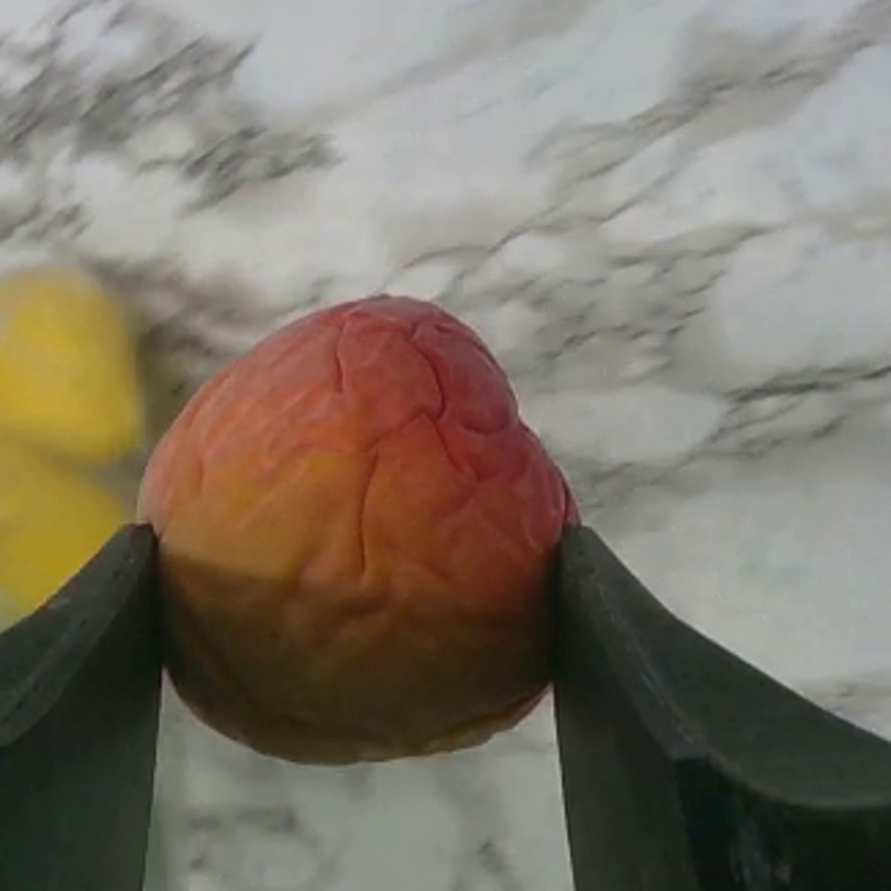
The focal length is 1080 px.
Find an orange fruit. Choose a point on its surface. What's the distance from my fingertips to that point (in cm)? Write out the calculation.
Where the fingertips would meet: at (371, 548), depth ≈ 14.9 cm
Orange fruit: at (355, 525), depth ≈ 12.8 cm
Forward = object depth - fingertip depth = 12.8 - 14.9 = -2.1 cm
Right of the fingertips ≈ -0.1 cm
Down from the fingertips ≈ -0.6 cm
Straight-line distance = √(forward² + right² + down²) = √((-2.1)² + (-0.1)² + (-0.6)²) = 2.2 cm
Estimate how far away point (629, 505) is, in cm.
35.9
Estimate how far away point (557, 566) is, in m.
0.138
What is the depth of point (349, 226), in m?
0.392
